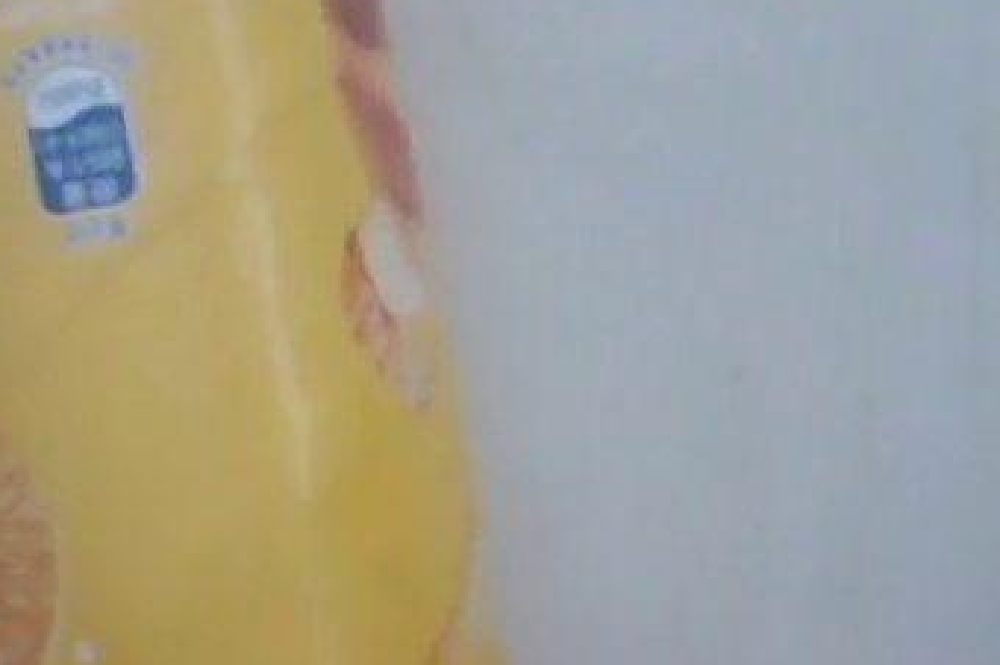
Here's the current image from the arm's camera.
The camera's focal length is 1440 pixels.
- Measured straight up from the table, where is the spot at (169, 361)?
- 6.5 cm.
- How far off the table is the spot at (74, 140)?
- 6.7 cm.
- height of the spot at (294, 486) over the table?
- 6.1 cm.
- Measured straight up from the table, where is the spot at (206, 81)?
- 6.4 cm.
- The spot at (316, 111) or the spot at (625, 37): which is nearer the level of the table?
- The spot at (625, 37).
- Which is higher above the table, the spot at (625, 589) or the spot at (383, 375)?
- The spot at (383, 375).
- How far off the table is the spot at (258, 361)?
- 6.2 cm.
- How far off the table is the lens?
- 19.9 cm.
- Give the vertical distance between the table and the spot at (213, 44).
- 6.3 cm.
